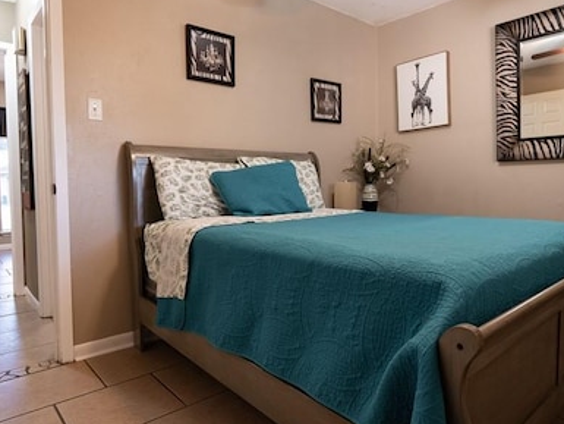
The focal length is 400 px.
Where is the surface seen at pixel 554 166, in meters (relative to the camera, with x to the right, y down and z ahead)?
(1.88, -0.31, 2.53)

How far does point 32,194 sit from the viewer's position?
3.05m

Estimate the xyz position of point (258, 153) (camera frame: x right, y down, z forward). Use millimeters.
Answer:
(-153, -427, 2892)

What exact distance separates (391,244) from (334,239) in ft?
0.71

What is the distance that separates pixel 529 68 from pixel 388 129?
129cm

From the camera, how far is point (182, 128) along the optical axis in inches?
102

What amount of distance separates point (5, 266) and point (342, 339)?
16.4 ft

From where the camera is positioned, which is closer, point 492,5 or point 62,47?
point 62,47

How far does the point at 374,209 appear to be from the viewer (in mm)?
3447

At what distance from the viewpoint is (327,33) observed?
130 inches

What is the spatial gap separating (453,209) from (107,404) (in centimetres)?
266

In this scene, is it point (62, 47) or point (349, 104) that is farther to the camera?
point (349, 104)

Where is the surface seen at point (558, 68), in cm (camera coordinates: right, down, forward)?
(186, -96, 244)

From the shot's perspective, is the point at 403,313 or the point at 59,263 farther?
the point at 59,263

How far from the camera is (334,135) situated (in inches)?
134

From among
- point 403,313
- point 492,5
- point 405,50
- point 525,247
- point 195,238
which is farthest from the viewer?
point 405,50

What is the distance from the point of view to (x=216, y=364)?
5.36 feet

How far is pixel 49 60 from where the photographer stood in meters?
2.15

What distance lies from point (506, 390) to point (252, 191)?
168 centimetres

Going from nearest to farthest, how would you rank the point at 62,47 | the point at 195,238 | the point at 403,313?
the point at 403,313
the point at 195,238
the point at 62,47

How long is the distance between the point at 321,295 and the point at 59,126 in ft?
5.77

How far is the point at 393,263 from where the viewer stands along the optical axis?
101cm

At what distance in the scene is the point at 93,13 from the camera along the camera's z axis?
88.9 inches
